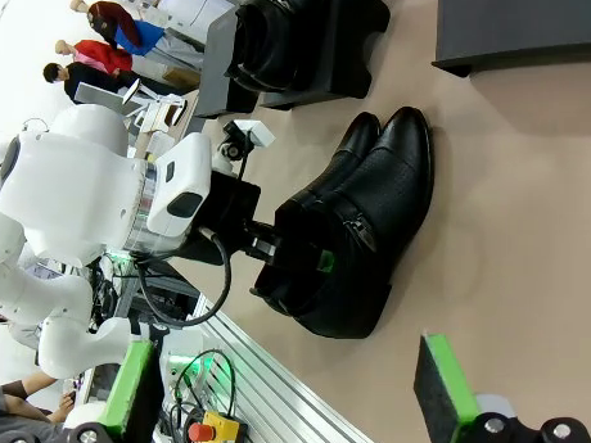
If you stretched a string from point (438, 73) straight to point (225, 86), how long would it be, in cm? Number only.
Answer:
56.3
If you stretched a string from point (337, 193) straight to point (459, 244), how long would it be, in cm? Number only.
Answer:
13.7
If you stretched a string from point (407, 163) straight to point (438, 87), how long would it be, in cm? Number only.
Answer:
12.2
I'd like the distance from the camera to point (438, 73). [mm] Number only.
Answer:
535
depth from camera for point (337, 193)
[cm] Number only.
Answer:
48.6
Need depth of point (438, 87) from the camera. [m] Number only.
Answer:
0.528
